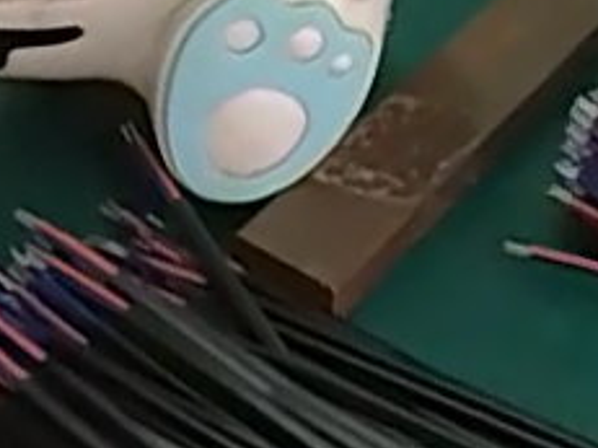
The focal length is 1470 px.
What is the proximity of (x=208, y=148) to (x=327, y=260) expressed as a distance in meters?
0.038

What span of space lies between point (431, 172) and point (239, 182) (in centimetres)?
4.8

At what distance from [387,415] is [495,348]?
37mm

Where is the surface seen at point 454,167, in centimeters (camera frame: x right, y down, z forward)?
(3.9, -1.4, 36.8)

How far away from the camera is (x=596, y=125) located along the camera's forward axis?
0.352 meters

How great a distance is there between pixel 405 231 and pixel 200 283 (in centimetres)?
5.1

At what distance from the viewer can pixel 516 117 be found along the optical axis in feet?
1.261

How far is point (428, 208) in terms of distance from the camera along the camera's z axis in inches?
14.13

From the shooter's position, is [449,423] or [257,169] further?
[257,169]

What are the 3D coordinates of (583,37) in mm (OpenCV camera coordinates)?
(78, -51, 406)

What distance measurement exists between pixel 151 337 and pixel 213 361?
0.58 inches

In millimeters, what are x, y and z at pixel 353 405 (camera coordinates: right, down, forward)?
(12, 39, 317)

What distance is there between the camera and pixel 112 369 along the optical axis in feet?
1.019

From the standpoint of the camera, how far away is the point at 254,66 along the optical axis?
0.338 metres

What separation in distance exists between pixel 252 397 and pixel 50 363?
0.140 ft

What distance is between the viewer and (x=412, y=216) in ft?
1.166

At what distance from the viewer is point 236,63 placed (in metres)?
0.337

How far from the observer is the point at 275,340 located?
0.327 metres

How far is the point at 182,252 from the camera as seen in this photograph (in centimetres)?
35.2
